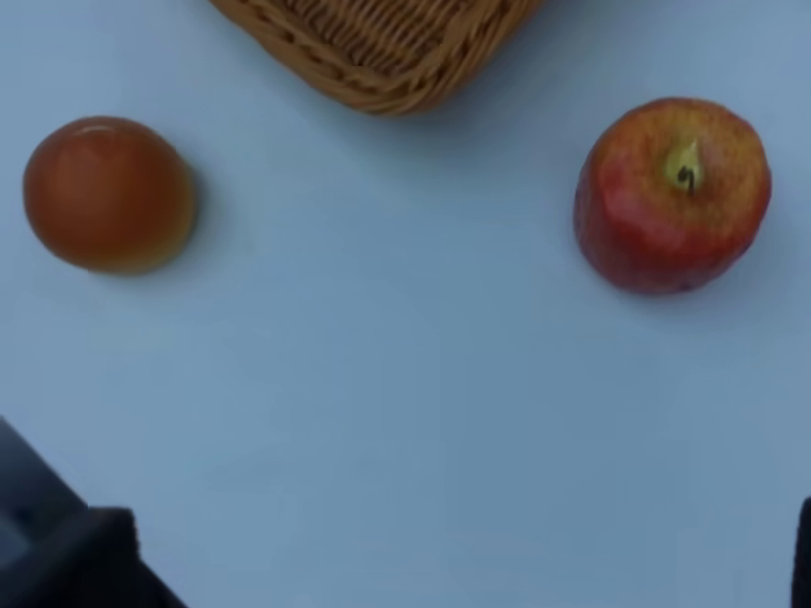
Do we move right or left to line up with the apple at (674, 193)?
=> Right, no doubt.
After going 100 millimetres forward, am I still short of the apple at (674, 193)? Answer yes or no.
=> yes
